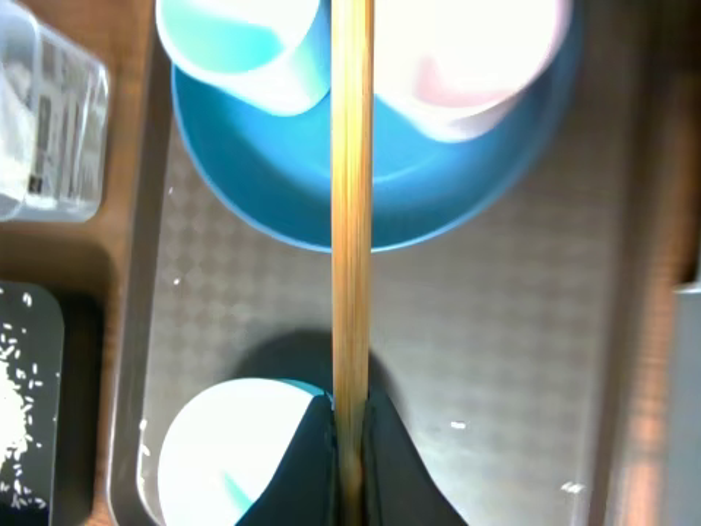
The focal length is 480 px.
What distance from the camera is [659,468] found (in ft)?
0.810

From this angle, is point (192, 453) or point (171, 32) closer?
point (171, 32)

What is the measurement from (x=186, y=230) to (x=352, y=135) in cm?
25.4

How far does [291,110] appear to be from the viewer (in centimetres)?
27.4

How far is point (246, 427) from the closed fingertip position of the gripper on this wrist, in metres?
0.220

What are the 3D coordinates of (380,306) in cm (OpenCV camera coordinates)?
(1.7, 2.5, 28.0)

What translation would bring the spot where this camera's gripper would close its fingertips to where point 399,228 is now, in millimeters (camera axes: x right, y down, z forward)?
(28, -52, 151)

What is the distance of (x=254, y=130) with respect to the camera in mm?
284

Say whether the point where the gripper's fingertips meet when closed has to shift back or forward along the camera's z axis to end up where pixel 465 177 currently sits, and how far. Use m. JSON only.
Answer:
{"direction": "forward", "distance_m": 0.158}

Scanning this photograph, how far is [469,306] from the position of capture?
0.885 ft

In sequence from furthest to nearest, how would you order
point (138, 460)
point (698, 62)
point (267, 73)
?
point (138, 460) > point (698, 62) > point (267, 73)

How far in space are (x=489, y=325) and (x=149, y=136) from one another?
0.243m

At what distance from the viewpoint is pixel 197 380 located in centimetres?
30.5

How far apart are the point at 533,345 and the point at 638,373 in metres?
0.053

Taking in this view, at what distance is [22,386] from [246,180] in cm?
23.4

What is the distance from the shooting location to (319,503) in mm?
60

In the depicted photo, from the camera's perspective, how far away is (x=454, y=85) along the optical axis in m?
0.185

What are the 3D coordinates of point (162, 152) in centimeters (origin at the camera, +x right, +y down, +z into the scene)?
(-12.4, -7.3, 30.8)

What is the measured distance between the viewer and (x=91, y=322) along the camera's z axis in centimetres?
31.0

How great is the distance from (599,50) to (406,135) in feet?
0.365

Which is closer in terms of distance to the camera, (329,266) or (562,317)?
(562,317)

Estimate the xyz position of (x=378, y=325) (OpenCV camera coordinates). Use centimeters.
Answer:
(1.7, 3.6, 28.0)

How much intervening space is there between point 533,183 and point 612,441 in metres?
0.144

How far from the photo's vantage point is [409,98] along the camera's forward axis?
19.1 cm

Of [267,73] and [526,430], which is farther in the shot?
[526,430]

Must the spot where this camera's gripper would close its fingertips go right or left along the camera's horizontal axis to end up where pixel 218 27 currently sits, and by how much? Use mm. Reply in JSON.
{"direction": "left", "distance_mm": 62}

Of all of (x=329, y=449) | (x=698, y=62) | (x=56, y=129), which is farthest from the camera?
(x=56, y=129)
